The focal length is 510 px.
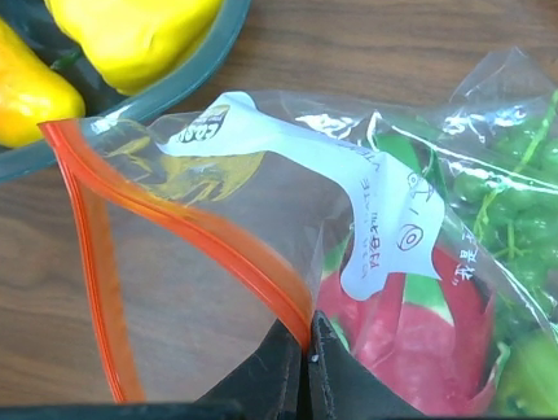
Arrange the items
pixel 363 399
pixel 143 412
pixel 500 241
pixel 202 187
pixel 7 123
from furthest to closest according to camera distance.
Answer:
pixel 7 123 > pixel 500 241 > pixel 202 187 > pixel 363 399 > pixel 143 412

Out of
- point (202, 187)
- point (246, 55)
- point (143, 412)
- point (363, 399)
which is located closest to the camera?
point (143, 412)

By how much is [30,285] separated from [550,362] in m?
0.319

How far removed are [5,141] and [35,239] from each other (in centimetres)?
7.1

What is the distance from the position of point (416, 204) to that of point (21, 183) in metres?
0.269

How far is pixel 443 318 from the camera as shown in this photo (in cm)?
20.8

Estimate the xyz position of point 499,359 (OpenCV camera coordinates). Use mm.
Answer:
(99, 67, 217)

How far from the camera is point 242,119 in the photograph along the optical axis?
0.212 meters

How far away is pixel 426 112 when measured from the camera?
289 millimetres

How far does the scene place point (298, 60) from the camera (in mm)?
320

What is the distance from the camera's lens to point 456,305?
0.211 meters

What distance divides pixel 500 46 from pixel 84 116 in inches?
10.08

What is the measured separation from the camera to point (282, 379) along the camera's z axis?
3.52 inches

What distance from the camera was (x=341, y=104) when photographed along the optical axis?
30.7 cm

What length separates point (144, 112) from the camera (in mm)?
255

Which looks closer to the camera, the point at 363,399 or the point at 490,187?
the point at 363,399

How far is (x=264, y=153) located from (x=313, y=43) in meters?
0.138

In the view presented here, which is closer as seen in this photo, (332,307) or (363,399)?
(363,399)

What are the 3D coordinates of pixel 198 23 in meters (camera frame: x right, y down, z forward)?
(-0.043, -0.099, 0.285)

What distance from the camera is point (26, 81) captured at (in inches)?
11.76

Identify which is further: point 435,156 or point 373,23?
point 373,23

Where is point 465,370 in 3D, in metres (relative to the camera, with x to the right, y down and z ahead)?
(0.079, 0.068, 0.207)

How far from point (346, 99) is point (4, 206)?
0.239 metres
